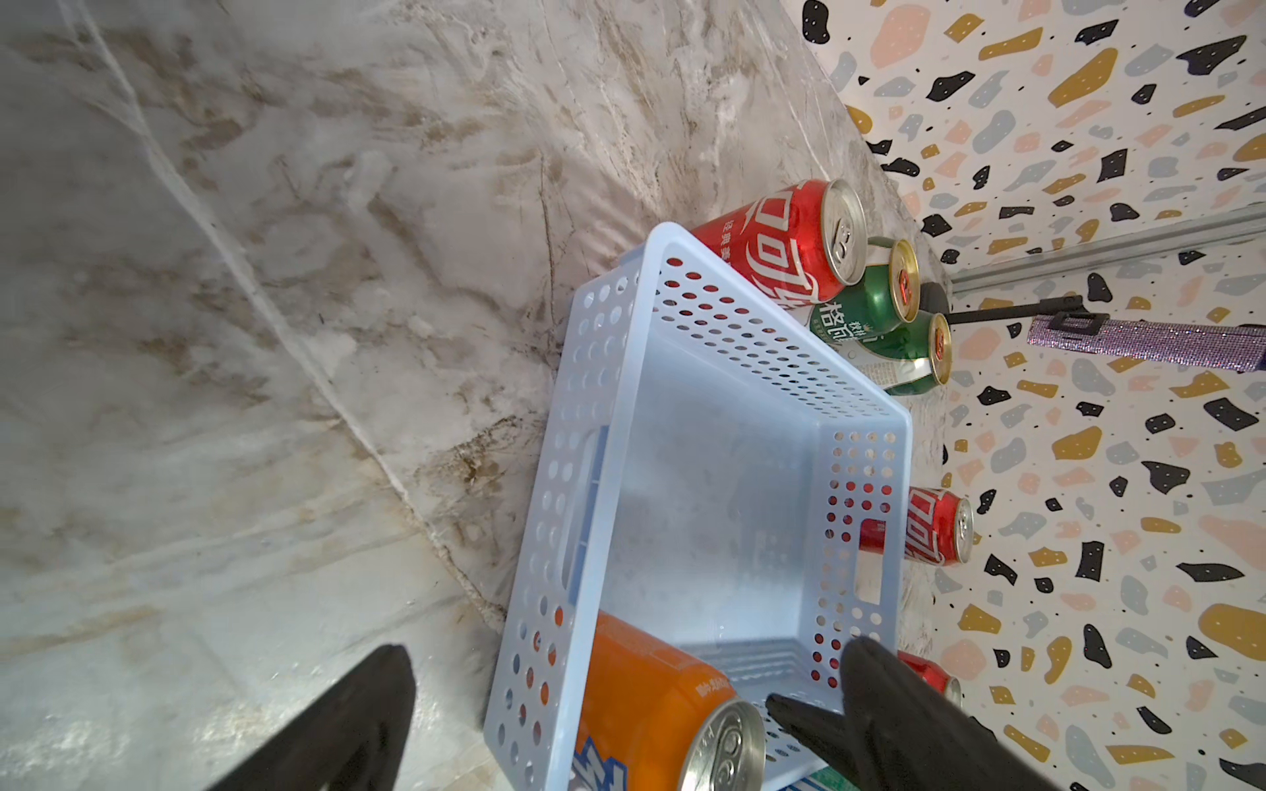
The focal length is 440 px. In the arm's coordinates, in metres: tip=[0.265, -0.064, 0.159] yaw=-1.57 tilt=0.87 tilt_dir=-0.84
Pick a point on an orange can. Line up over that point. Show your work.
Orange can: at (670, 729)
Where the gripper would land: (416, 545)
Gap right in the image: about 0.060 m
Gap up in the image: about -0.055 m
Image right, in the arm's axes = (cos(yaw), sin(yaw)) = (cos(-1.57), sin(-1.57)) = (0.001, -1.000)
Image up, in the arm's axes = (-sin(yaw), cos(yaw)) = (1.000, 0.001)
Move = gap right * image right + gap up * image up = 0.060 * (0.001, -1.000) + (-0.055) * (1.000, 0.001) = (-0.055, -0.060) m
Goal = tip + move = (0.265, -0.064) + (-0.055, -0.060) = (0.210, -0.124) m
Length of the move = sqrt((-0.055)^2 + (-0.060)^2) = 0.081 m
Lined up to begin with (within 0.02 m)? 0.081 >= 0.02, so no
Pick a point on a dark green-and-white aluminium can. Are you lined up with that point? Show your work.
Dark green-and-white aluminium can: at (903, 360)
Where the gripper would land: (416, 545)
Gap right in the image: about 0.320 m
Gap up in the image: about 0.102 m
Image right, in the arm's axes = (cos(yaw), sin(yaw)) = (cos(-1.57), sin(-1.57)) = (0.001, -1.000)
Image up, in the arm's axes = (-sin(yaw), cos(yaw)) = (1.000, 0.001)
Move = gap right * image right + gap up * image up = 0.320 * (0.001, -1.000) + 0.102 * (1.000, 0.001) = (0.102, -0.320) m
Goal = tip + move = (0.265, -0.064) + (0.102, -0.320) = (0.367, -0.384) m
Length of the move = sqrt(0.102^2 + (-0.320)^2) = 0.336 m
Lined up (within 0.02 m)? 0.336 >= 0.02, so no
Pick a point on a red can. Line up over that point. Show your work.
Red can: at (793, 240)
Where the gripper would land: (416, 545)
Gap right in the image: about 0.154 m
Gap up in the image: about 0.144 m
Image right, in the arm's axes = (cos(yaw), sin(yaw)) = (cos(-1.57), sin(-1.57)) = (0.001, -1.000)
Image up, in the arm's axes = (-sin(yaw), cos(yaw)) = (1.000, 0.001)
Move = gap right * image right + gap up * image up = 0.154 * (0.001, -1.000) + 0.144 * (1.000, 0.001) = (0.144, -0.154) m
Goal = tip + move = (0.265, -0.064) + (0.144, -0.154) = (0.409, -0.218) m
Length of the move = sqrt(0.144^2 + (-0.154)^2) = 0.211 m
Lined up to begin with (within 0.02 m)? 0.211 >= 0.02, so no
